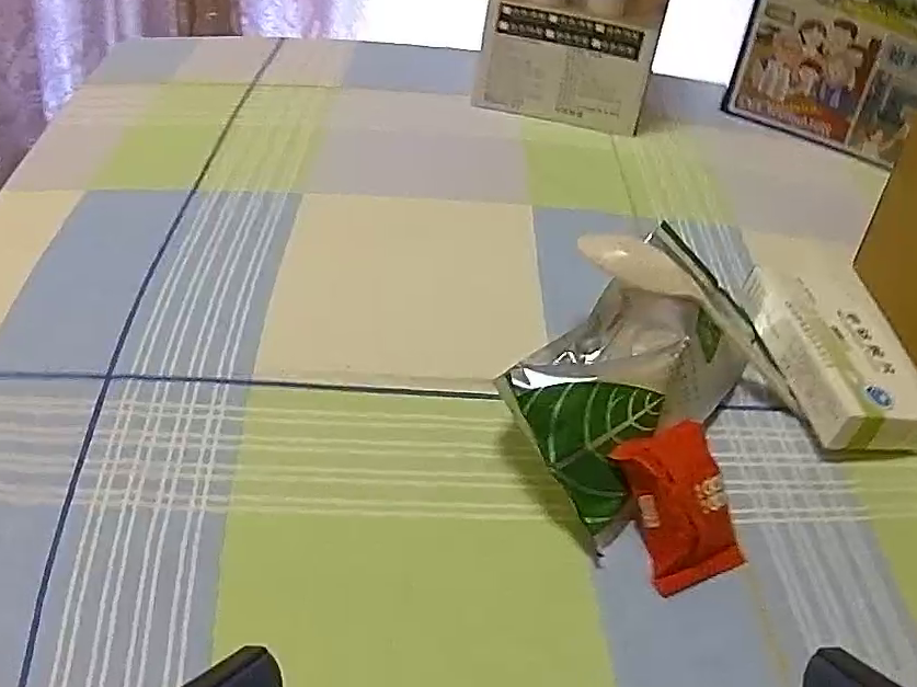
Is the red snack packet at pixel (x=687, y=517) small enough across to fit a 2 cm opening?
no

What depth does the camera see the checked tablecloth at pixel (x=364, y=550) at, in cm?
30.1 cm

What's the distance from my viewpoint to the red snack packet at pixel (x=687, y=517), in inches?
12.2 in

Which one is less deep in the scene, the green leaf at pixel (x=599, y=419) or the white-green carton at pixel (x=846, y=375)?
the green leaf

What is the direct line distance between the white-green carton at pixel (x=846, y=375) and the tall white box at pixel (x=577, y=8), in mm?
324 mm

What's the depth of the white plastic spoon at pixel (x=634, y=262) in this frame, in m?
0.364 m

